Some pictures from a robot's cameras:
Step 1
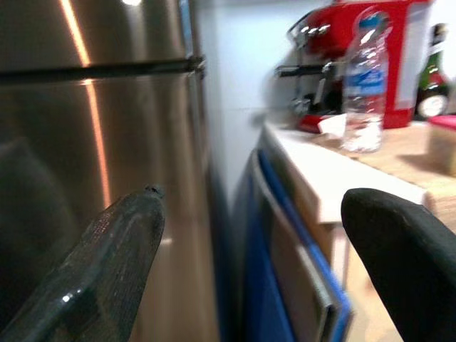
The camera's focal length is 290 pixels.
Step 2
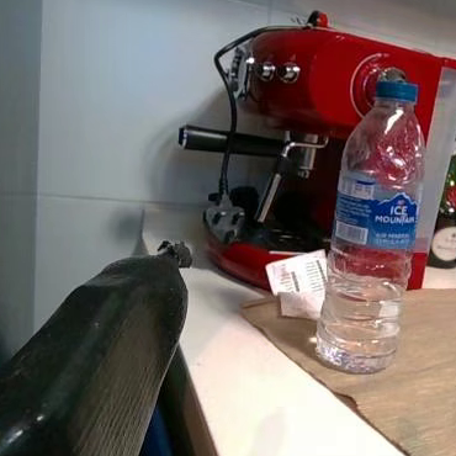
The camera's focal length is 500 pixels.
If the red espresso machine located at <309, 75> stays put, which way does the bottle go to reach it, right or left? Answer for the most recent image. left
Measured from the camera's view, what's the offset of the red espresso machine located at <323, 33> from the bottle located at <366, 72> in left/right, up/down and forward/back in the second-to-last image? left by 1.2 cm; up by 14.5 cm; forward by 17.1 cm
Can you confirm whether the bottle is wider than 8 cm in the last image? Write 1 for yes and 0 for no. 0
